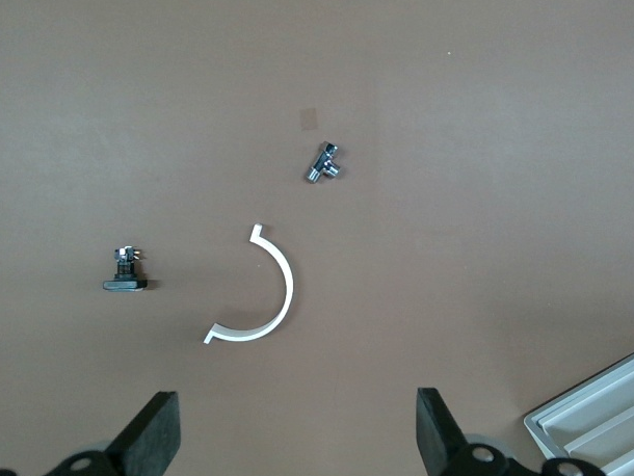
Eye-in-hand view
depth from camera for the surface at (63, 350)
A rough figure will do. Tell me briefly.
Roughly 63 centimeters.
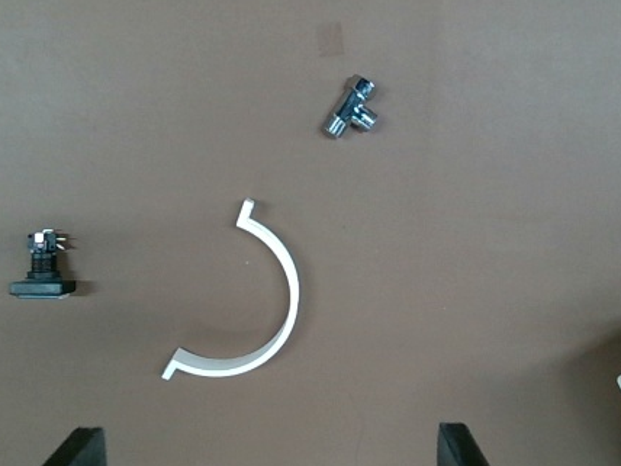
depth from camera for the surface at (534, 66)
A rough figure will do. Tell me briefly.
Roughly 52 centimeters.
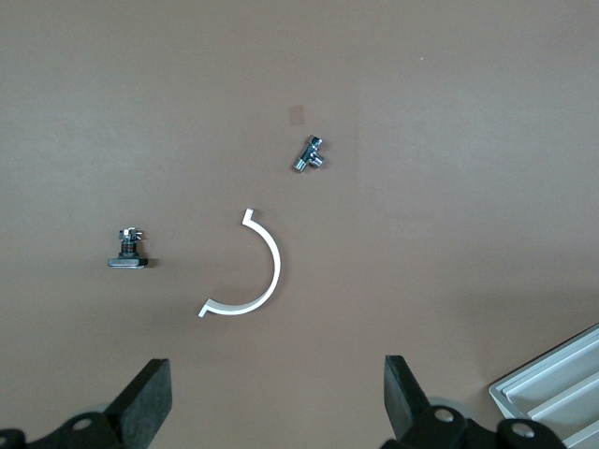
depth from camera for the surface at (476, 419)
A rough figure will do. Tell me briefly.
Roughly 63 centimeters.
